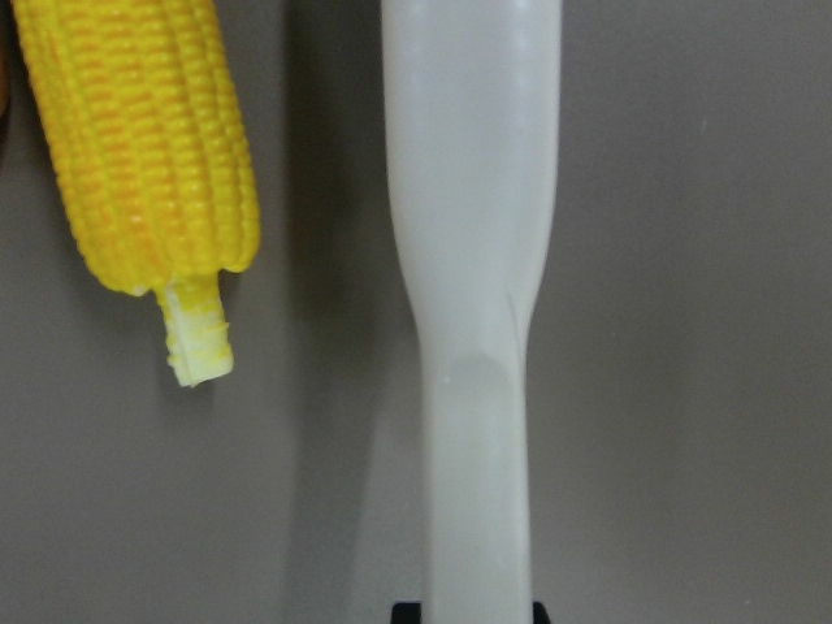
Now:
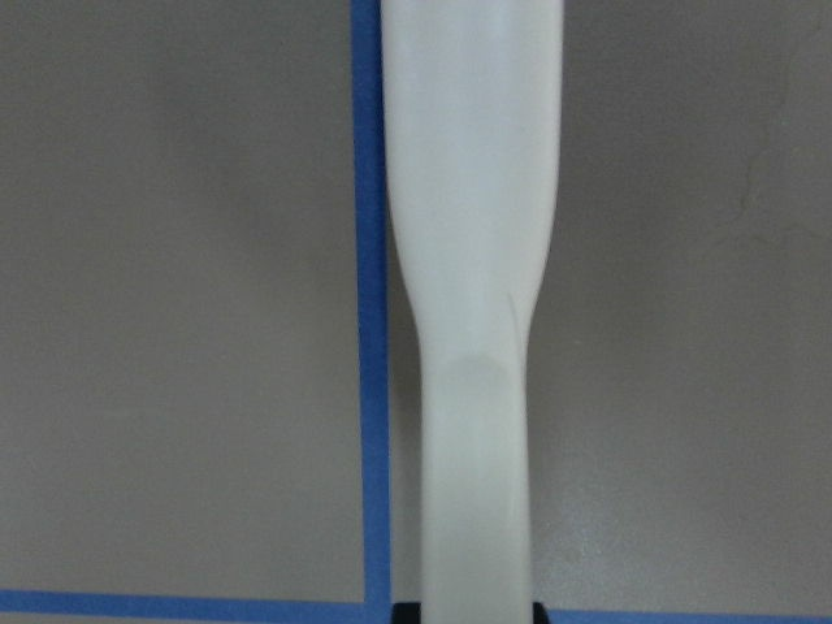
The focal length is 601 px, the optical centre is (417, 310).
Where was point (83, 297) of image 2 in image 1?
[650, 548]
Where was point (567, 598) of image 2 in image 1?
out of view
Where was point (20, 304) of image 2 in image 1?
[594, 549]
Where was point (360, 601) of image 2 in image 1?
out of view
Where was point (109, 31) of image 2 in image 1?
[748, 348]
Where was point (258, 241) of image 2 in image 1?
[800, 517]
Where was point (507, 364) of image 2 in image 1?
moved
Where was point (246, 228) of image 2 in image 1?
[795, 507]
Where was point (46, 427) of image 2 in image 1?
out of view
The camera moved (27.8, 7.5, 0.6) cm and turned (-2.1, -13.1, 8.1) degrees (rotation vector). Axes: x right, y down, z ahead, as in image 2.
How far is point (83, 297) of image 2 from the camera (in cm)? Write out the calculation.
In image 1: (650, 548)
Lens distortion: small
Without the rotation = (650, 548) rotated by (2.1, 13.1, -8.1) degrees = (857, 503)
Parallax in x = 857 - 83 = 774 px
Pixels from centre = 857 - 417 = 440 px
Depth = (focal length * move right - pixels from centre * move ahead) / parallax = (601 * 27.8 - 440 * 0.6) / 774 = (16707.8 - 264) / 774 = 16443.8 / 774 = 21.2 cm
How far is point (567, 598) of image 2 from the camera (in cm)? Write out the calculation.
In image 1: out of view, so can't triangulate
Estimated depth ~ 22.5 cm
